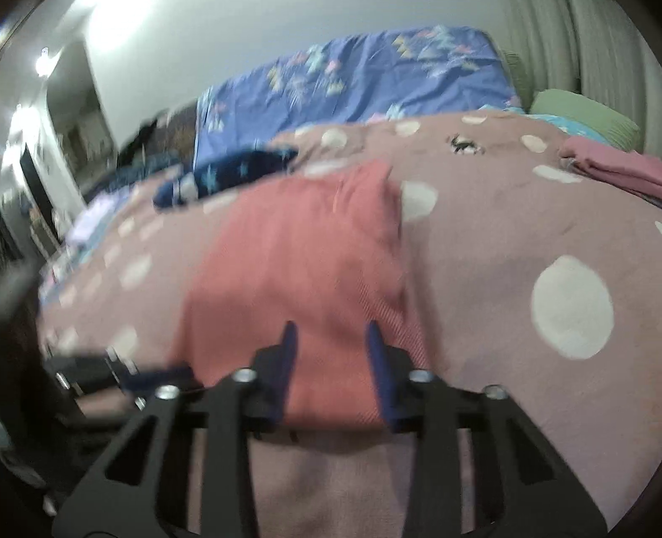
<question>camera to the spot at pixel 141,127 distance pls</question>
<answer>Around 1034 millimetres.</answer>
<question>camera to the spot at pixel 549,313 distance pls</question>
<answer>Around 112 millimetres.</answer>
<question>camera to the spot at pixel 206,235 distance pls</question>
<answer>Around 326 millimetres.</answer>
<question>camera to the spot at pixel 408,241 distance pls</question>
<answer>Around 196 millimetres.</answer>
